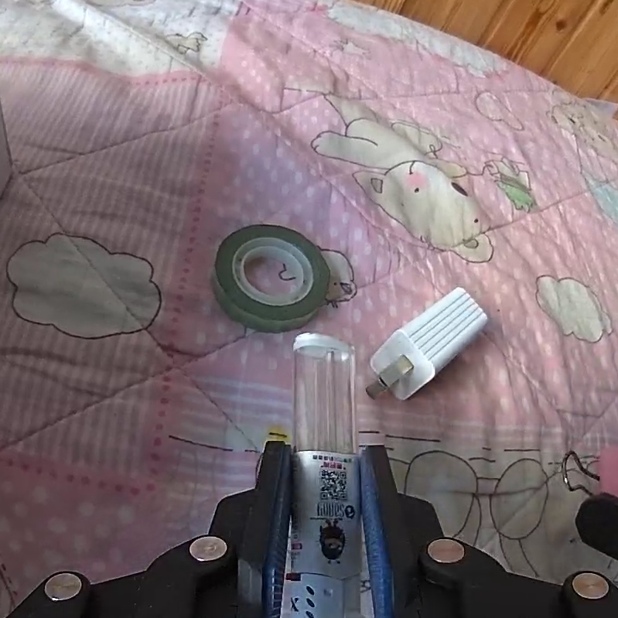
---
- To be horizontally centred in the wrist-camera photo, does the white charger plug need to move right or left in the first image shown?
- Left
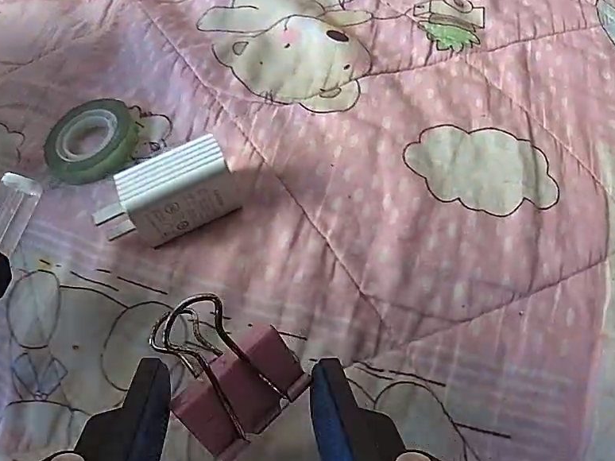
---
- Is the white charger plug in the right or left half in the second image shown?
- Left
